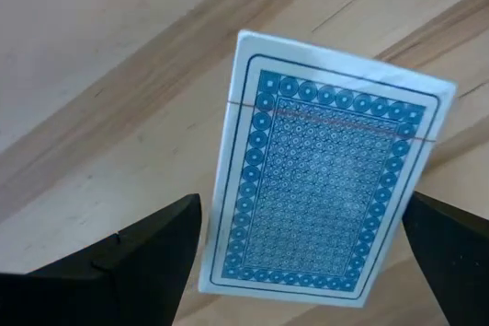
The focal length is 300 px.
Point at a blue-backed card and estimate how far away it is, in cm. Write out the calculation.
Pixel: (324, 169)
Edge pixels: (217, 160), (410, 196)
Apparent size = √((410 − 217)² + (196 − 160)²) = 196 px
Actual size ≈ 6.5 cm
Distance from the camera = focal length × actual size ÷ apparent size = 300 × 6.5 ÷ 196 = 9.9 cm
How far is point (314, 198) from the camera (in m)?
0.099
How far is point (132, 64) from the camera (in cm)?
9.7
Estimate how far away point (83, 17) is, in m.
0.090
